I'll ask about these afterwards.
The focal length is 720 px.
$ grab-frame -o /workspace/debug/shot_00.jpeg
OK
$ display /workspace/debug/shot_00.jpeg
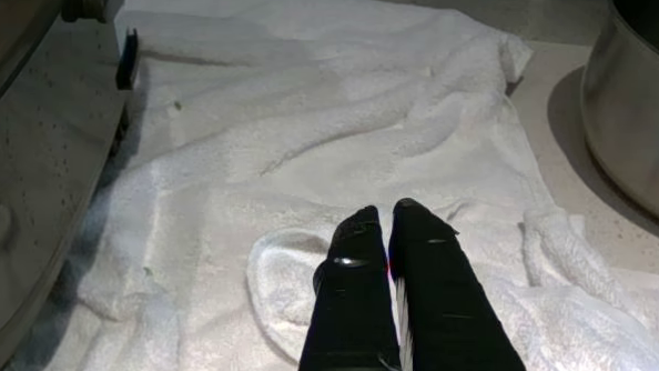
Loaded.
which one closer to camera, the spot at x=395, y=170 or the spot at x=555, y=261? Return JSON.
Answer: {"estimate": "spot at x=555, y=261"}
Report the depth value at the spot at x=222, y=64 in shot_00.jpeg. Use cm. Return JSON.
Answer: {"estimate_cm": 57.5}
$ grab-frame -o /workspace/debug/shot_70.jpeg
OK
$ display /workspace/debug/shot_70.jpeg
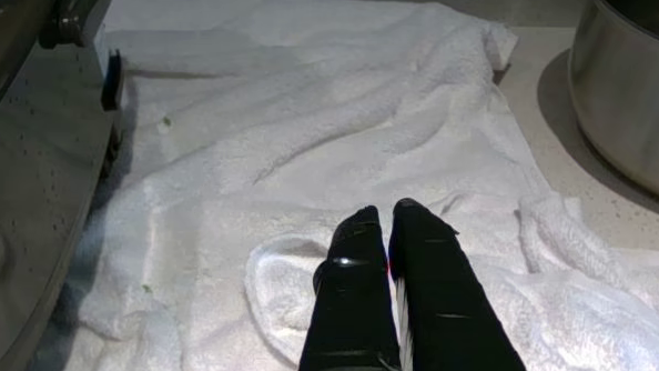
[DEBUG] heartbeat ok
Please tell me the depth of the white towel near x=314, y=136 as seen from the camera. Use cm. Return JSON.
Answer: {"estimate_cm": 51.2}
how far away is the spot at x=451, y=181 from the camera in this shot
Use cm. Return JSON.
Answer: {"estimate_cm": 48.4}
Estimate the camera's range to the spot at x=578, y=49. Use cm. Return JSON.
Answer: {"estimate_cm": 52.2}
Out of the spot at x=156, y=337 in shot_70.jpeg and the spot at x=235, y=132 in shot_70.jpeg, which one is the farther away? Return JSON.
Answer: {"estimate": "spot at x=235, y=132 in shot_70.jpeg"}
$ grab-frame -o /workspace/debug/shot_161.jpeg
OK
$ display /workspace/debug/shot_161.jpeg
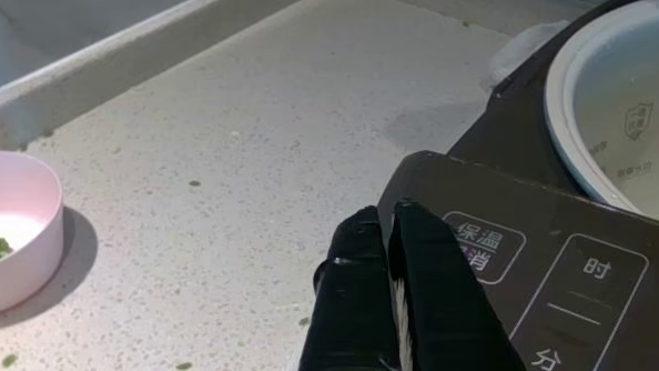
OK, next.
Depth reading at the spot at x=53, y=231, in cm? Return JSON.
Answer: {"estimate_cm": 42.2}
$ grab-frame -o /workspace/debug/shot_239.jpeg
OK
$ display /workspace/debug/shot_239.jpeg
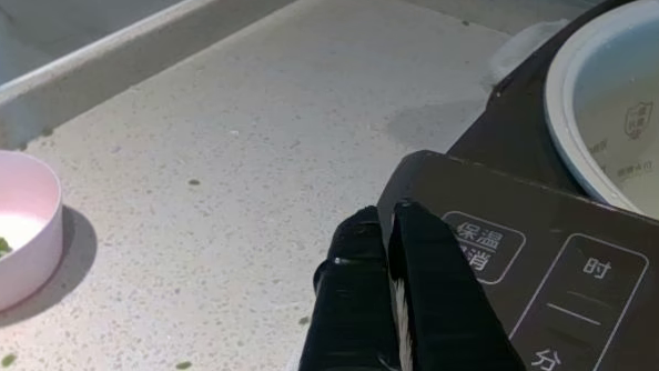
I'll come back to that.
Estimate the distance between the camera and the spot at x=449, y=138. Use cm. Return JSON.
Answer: {"estimate_cm": 55.2}
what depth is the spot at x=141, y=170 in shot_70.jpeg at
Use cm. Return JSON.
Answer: {"estimate_cm": 48.4}
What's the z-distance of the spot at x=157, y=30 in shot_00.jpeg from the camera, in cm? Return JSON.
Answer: {"estimate_cm": 60.1}
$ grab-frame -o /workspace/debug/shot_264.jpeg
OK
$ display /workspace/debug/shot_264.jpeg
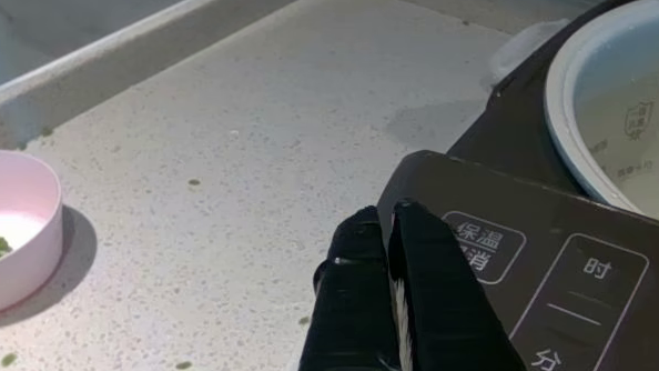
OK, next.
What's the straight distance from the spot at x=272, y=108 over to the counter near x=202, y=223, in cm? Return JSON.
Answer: {"estimate_cm": 14.9}
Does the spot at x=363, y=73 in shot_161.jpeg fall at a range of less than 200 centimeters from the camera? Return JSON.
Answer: {"estimate": true}
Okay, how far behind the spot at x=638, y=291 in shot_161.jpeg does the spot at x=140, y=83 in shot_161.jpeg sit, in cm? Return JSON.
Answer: {"estimate_cm": 47.0}
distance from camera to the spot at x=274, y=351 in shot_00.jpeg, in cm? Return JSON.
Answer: {"estimate_cm": 36.3}
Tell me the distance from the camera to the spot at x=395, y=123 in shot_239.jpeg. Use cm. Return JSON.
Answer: {"estimate_cm": 57.1}
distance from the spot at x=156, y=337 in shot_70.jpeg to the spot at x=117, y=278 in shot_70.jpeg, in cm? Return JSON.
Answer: {"estimate_cm": 6.1}
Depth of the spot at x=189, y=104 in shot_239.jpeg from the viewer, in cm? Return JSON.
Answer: {"estimate_cm": 59.8}
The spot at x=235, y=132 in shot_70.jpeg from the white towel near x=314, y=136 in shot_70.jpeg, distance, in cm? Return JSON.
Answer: {"estimate_cm": 5.6}
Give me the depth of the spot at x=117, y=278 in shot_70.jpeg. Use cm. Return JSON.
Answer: {"estimate_cm": 40.8}
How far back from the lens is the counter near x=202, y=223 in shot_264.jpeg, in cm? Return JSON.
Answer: {"estimate_cm": 47.9}
